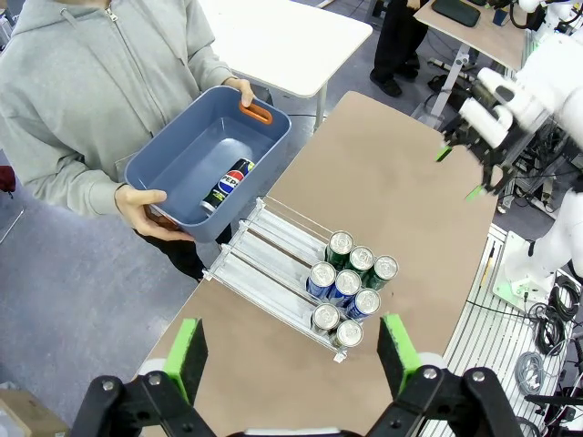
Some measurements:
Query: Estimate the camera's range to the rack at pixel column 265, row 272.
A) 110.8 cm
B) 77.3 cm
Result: B) 77.3 cm
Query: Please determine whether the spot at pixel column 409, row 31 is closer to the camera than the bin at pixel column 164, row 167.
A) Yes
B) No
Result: B) No
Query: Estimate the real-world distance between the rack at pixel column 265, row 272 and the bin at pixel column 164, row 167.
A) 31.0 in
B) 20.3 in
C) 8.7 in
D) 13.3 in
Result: D) 13.3 in
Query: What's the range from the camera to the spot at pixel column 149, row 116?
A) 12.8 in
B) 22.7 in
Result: B) 22.7 in
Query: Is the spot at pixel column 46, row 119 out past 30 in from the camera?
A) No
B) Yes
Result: A) No
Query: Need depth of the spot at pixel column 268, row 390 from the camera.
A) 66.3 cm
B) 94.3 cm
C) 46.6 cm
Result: A) 66.3 cm
